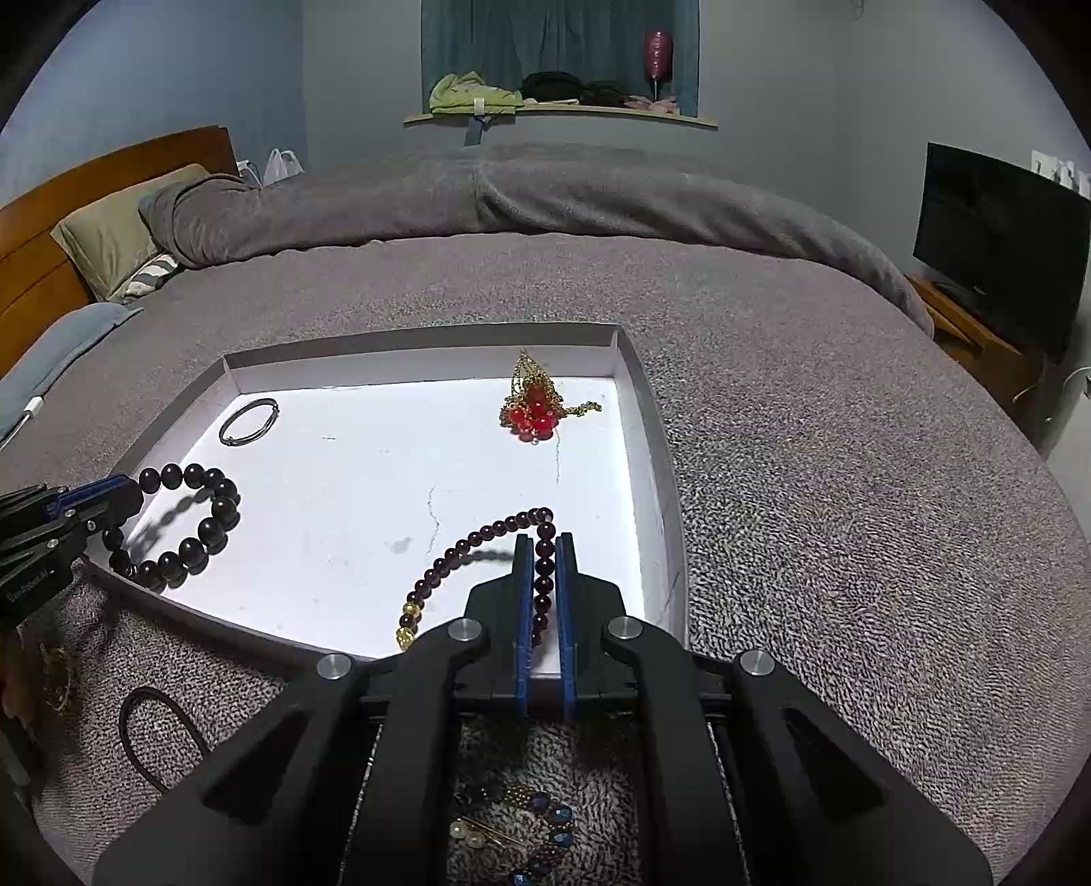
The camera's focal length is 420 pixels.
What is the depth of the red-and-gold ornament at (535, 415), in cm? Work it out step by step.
Physical size ≈ 3.2 cm
Opposite edges: (518, 438), (555, 388)
Apparent size = √((555 − 518)² + (438 − 388)²) = 62 px
Depth = focal length × physical size / apparent size = 420 × 3.2 / 62 = 21.7 cm
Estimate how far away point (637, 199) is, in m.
0.560
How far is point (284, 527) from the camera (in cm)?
16.9
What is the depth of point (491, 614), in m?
0.085
